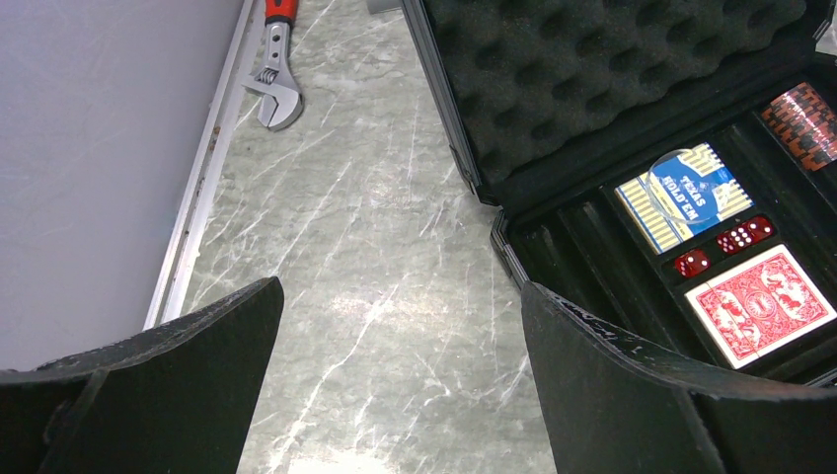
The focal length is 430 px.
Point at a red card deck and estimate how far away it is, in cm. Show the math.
Location: (759, 305)
Endpoints: (709, 332), (810, 280)
Size in the image = √((810 − 709)² + (332 − 280)²) = 114 px
Real size ≈ 9.1 cm
Distance from the camera = focal length × real size ÷ size in the image = 430 × 9.1 ÷ 114 = 34.3 cm
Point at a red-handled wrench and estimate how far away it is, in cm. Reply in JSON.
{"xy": [271, 83], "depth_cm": 44.3}
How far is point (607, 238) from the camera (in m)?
0.36
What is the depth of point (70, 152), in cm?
33.6
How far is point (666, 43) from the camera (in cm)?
32.3
